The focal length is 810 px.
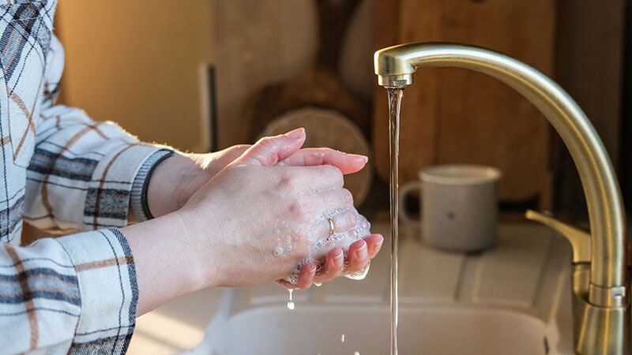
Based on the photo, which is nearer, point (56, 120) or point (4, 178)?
point (4, 178)

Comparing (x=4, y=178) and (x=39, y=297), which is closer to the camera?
(x=39, y=297)

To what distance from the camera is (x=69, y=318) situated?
507 mm

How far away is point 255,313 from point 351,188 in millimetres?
338

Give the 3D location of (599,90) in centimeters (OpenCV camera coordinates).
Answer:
(44, -13, 125)

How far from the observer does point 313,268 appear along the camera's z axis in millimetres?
629

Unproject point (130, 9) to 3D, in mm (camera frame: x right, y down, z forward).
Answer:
(-392, -355, 1715)

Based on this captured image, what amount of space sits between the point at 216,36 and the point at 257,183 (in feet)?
2.39

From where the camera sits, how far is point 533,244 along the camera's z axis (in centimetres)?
118

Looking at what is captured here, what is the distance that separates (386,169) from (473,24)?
0.26 metres

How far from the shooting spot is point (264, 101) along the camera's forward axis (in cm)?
129

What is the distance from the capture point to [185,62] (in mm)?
1726

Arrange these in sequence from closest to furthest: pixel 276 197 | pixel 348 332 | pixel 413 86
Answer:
pixel 276 197, pixel 348 332, pixel 413 86

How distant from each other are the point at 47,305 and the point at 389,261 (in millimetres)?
698

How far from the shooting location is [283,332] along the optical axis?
1020 mm

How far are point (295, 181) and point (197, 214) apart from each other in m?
0.09

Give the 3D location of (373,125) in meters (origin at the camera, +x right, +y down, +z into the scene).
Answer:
(0.09, -0.08, 1.27)

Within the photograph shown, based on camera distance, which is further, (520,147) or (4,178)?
(520,147)

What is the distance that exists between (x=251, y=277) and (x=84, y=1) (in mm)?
1283

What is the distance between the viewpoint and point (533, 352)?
3.07 feet

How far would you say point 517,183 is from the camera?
1.25 metres

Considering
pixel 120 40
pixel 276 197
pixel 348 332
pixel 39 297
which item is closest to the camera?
pixel 39 297

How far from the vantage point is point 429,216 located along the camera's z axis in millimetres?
1149
